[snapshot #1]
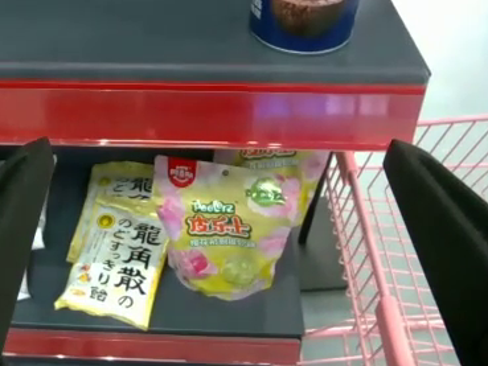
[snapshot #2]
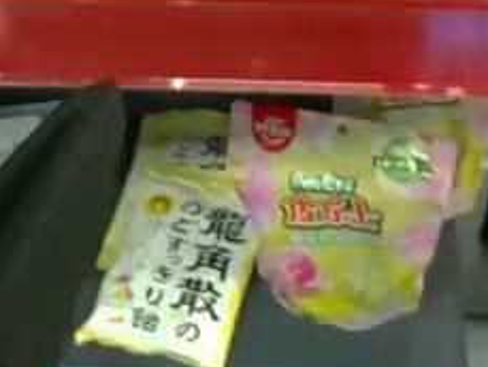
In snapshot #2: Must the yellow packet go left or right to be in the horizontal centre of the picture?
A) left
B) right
A)
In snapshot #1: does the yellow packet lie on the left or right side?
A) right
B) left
B)
